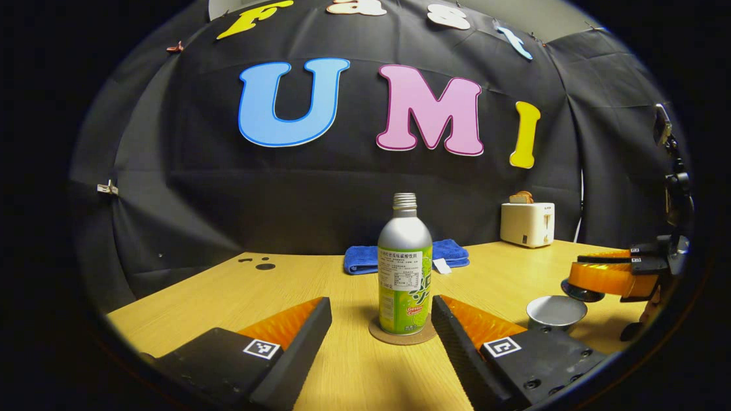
range to the surface at <209, 275> (mm) = 389
deeper of the surface at <245, 222> and the surface at <224, 311> = surface at <245, 222>
the surface at <243, 318> z-depth (mm) = 244
